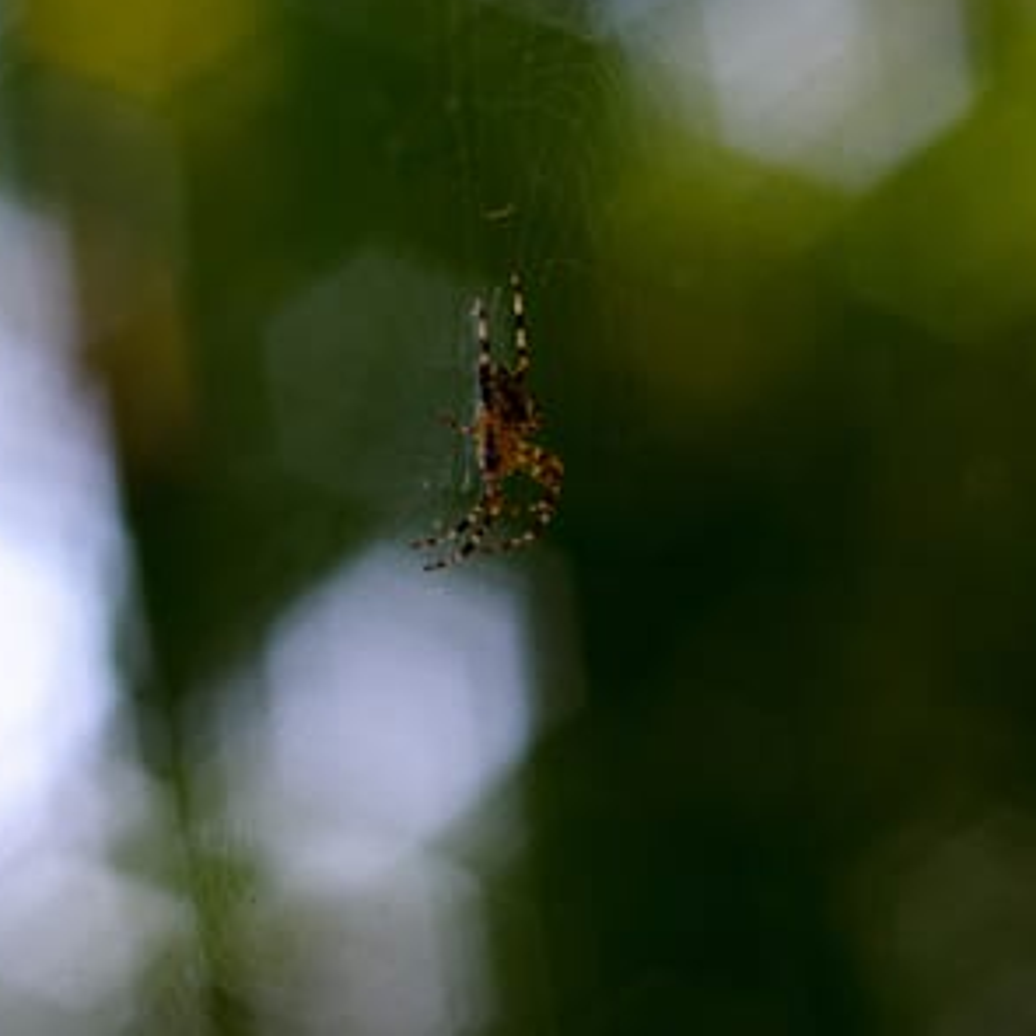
Operator: Along whichever side is longest, how long is the spider at (502, 456) (centimeters)? Answer in JSON.
Robot: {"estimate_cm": 3.2}
Operator: Teleop here, how wide is the spider at (502, 456) so I can set the jaws (centimeters)? Answer in JSON.
Robot: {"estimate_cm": 1.4}
